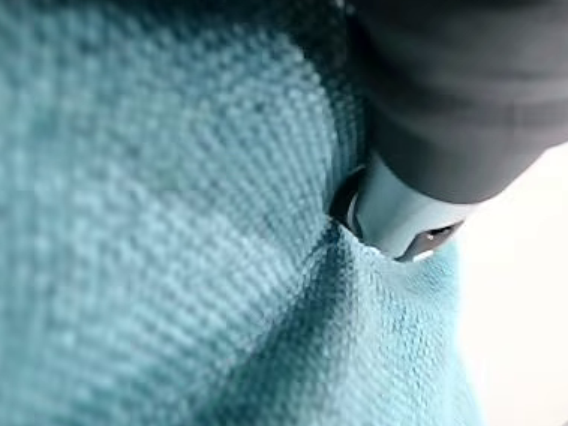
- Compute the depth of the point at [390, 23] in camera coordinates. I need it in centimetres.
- 6.0 cm
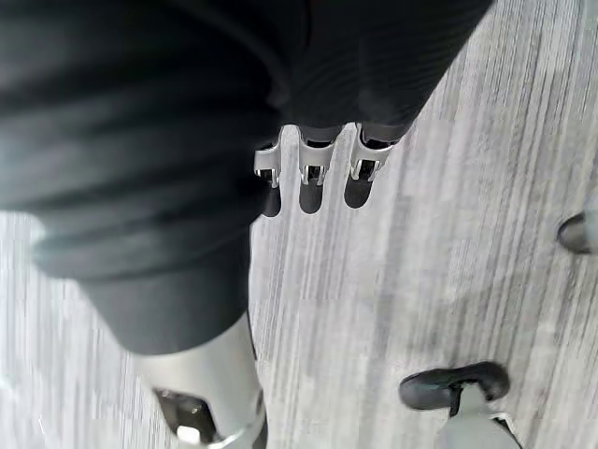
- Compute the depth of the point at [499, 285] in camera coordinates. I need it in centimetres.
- 50.5 cm
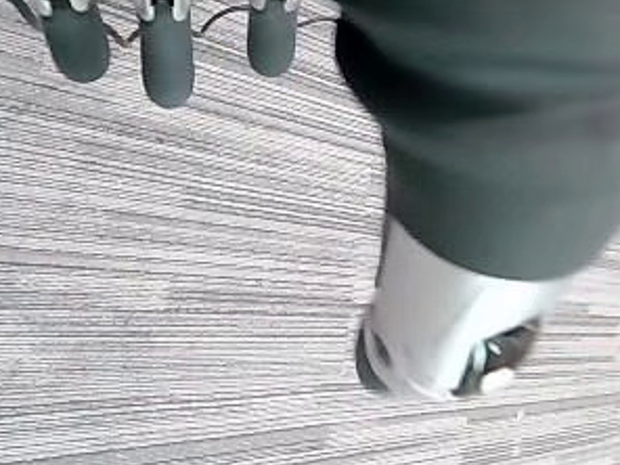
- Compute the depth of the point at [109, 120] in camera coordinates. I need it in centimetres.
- 64.1 cm
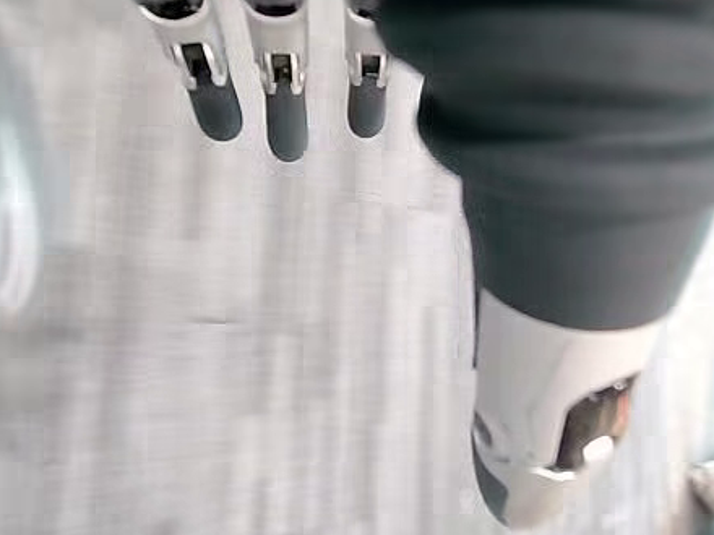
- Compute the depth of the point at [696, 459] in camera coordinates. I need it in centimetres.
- 155.3 cm
